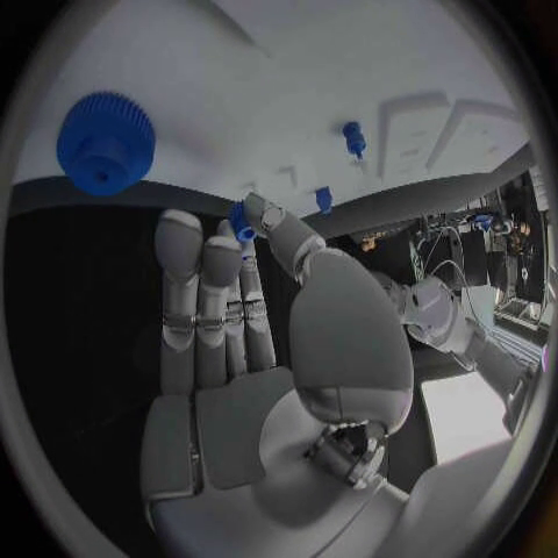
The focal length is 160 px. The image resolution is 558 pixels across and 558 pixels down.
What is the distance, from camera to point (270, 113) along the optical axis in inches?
2.90

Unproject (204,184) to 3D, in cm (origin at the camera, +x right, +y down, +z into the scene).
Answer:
(-6.5, -7.1, 12.6)

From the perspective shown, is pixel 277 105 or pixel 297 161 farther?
pixel 297 161

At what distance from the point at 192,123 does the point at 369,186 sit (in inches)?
8.57

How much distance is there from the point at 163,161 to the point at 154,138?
0.032 metres

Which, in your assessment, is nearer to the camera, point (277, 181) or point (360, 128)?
point (360, 128)

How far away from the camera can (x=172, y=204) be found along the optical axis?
148 millimetres

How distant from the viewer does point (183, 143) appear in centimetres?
7.7

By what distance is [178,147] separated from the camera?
78mm

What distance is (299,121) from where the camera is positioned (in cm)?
8.2

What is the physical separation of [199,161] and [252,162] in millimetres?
43

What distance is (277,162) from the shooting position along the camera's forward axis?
4.82 inches

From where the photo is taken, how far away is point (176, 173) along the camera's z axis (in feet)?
0.330

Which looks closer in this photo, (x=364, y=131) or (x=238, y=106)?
(x=238, y=106)

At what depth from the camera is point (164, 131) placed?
63 millimetres

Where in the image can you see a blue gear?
[105,138]

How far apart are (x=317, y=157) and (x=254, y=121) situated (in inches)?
2.71

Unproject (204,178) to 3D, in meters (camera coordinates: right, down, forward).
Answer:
(-0.062, -0.071, 0.119)
